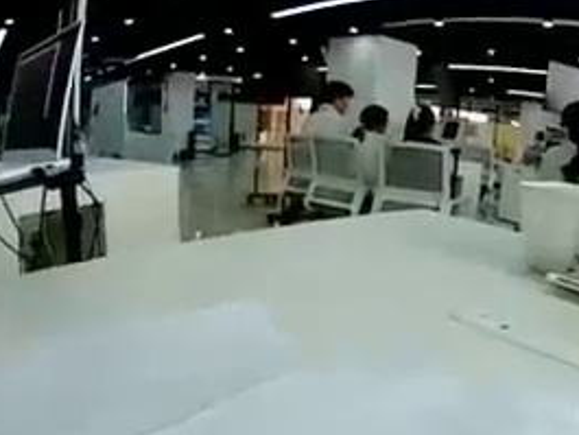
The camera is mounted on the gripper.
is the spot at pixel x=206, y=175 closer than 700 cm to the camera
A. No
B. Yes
B
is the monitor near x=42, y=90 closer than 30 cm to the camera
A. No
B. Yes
A
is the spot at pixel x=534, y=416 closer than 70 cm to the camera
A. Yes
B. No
A
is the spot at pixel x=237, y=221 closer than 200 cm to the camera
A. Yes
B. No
B
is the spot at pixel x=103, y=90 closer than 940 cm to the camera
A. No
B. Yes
B
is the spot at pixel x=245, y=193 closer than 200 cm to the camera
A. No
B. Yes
A
